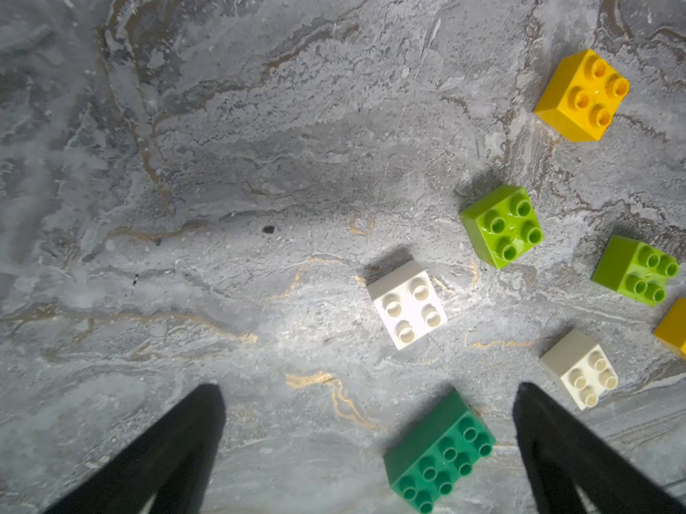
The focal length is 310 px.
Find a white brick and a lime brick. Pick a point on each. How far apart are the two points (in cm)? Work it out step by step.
White brick: pixel (401, 292), depth ≈ 16.4 cm
Lime brick: pixel (500, 221), depth ≈ 16.3 cm
Offset in the image plane ≈ 6.2 cm
Depth offset = 16.4 - 16.3 = 0.1 cm
Distance = sqrt(offset in the image plane^2 + depth offset^2) = sqrt(6.2^2 + 0.1^2) = 6.2 cm
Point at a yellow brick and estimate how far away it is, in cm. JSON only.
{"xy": [586, 90], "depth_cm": 16.0}
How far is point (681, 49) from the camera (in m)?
0.184
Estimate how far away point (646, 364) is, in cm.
22.9
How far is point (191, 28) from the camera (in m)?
0.143
